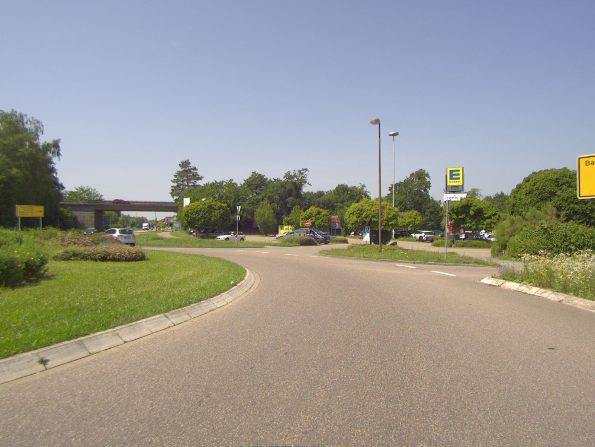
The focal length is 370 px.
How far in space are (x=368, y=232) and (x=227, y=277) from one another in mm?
25442

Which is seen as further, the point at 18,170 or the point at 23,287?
the point at 18,170

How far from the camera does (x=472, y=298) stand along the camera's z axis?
811cm

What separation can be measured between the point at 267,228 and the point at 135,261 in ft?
205

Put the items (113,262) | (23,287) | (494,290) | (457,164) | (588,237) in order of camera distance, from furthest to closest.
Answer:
1. (457,164)
2. (588,237)
3. (113,262)
4. (494,290)
5. (23,287)

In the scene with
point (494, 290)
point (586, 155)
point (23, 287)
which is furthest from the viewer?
point (586, 155)

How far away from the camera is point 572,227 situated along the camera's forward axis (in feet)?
65.7

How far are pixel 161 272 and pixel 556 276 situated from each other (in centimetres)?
1034

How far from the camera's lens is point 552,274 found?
9392 millimetres

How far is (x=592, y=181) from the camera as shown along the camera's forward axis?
32.9ft

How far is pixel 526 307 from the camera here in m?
7.25

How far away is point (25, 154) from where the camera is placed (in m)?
59.9

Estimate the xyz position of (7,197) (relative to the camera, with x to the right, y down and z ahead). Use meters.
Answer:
(-43.51, -3.80, 53.37)

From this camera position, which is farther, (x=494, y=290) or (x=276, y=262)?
(x=276, y=262)

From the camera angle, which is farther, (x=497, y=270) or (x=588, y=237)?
(x=588, y=237)

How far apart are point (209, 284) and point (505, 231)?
70.2ft

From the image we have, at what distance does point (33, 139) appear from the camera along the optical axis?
208ft

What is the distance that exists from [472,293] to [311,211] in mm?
43315

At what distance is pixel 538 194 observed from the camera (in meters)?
23.2

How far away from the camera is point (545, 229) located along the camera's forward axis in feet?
66.6

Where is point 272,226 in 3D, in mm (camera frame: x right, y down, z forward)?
(-5175, 535, 75271)

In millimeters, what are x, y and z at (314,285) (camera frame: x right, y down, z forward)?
(429, 1551, 9535)

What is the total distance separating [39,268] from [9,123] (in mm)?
70598
